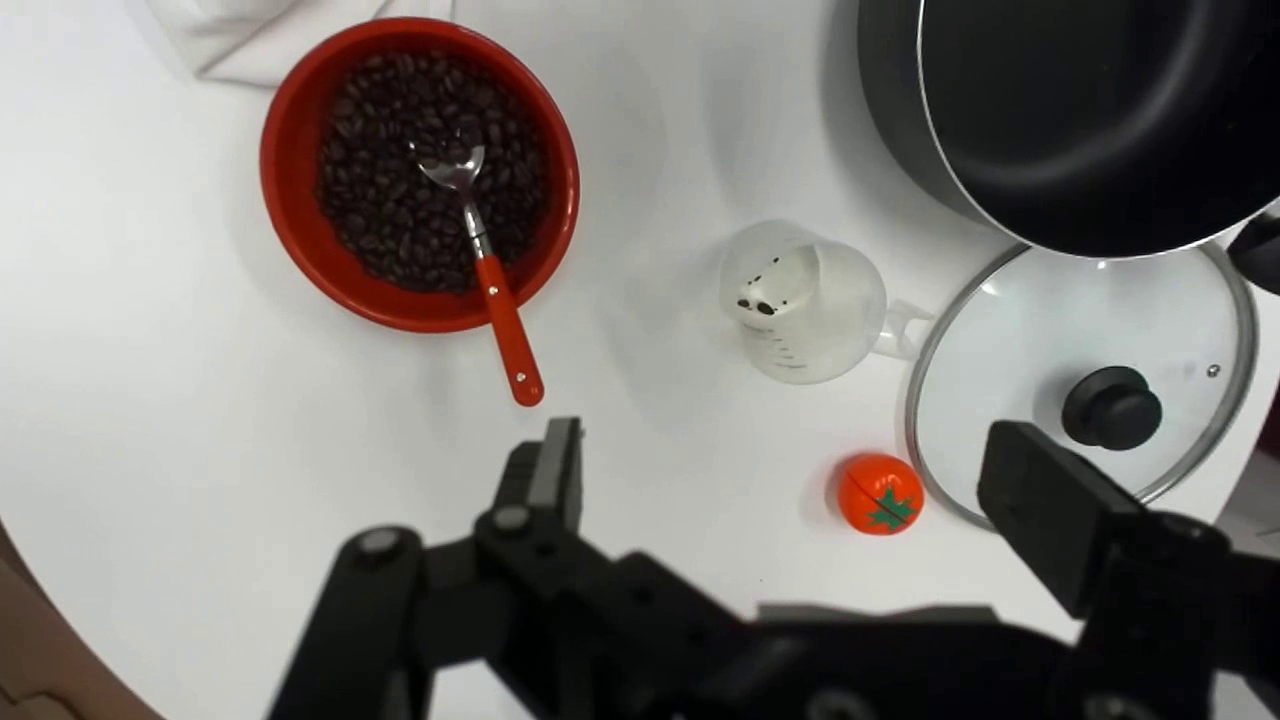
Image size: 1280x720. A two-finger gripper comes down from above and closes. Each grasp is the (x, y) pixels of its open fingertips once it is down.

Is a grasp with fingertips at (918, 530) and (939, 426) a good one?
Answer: No

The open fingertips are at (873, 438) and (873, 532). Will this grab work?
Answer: Yes

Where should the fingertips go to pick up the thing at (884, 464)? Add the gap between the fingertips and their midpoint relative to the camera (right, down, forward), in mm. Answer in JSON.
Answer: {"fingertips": [[849, 537], [899, 434]], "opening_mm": 89, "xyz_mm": [171, 92, 536]}

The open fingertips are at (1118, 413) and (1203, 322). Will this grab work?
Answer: No

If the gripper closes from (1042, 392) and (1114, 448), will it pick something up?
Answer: Yes

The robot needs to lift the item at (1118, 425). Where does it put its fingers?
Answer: [[1059, 446], [1137, 352]]

